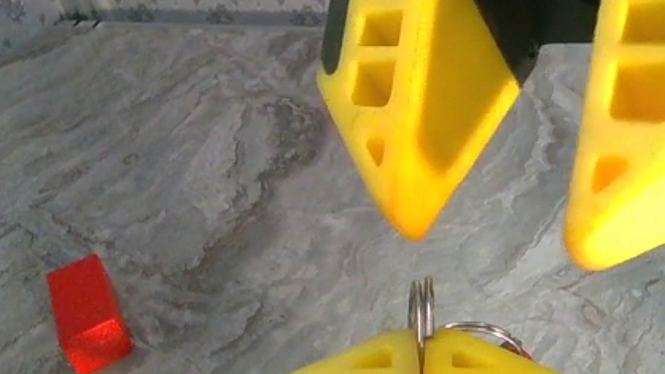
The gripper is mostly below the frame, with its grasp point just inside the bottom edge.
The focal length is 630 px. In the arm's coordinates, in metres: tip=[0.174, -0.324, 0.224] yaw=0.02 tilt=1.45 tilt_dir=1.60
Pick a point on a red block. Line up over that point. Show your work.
Red block: at (91, 330)
Spot straight below the gripper: below the picture
Error right in the picture ≈ -0.187 m
Error up in the picture ≈ 0.159 m
Picture right, in the arm's axes = (cos(yaw), sin(yaw)) = (cos(0.02), sin(0.02)) = (1.000, 0.020)
Picture up, in the arm's axes = (-sin(yaw), cos(yaw)) = (-0.020, 1.000)
Move = error right * picture right + error up * picture up = -0.187 * (1.000, 0.020) + 0.159 * (-0.020, 1.000) = (-0.190, 0.155) m
Target = tip + move = (0.174, -0.324) + (-0.190, 0.155) = (-0.016, -0.169) m
Distance to move = sqrt((-0.190)^2 + 0.155^2) = 0.245 m
Lined up before moving (within 0.02 m)? 0.245 >= 0.02, so no
